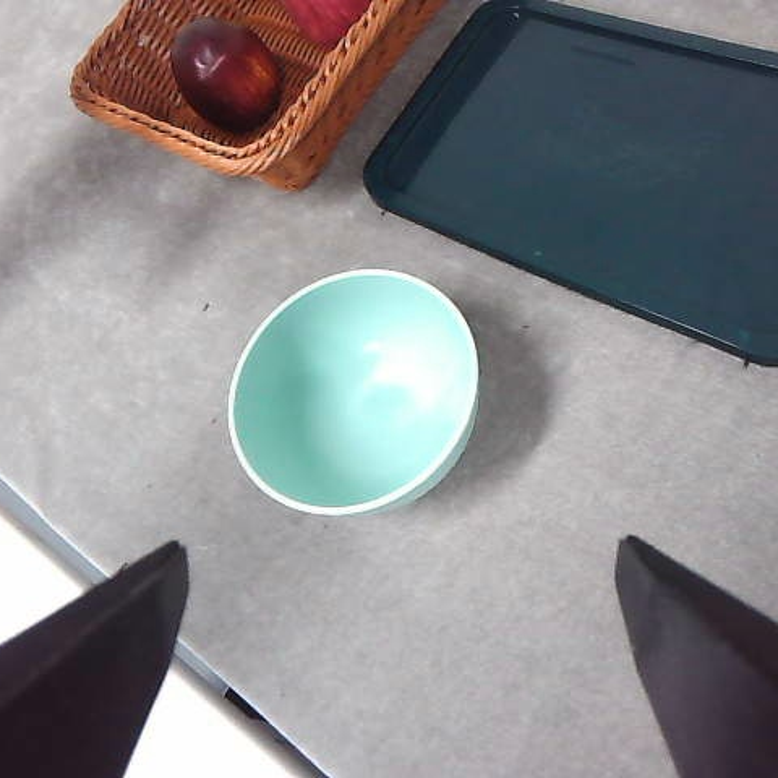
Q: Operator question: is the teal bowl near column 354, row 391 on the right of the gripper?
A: No
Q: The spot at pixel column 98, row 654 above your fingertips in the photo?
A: No.
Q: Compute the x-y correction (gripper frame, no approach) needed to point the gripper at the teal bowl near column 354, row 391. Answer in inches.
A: Go 1.0 in to the left and 2.8 in down.
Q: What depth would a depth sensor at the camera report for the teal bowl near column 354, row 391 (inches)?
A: About 15.2 in from the camera.
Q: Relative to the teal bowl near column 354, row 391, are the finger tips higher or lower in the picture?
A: The finger tips are lower in the picture.
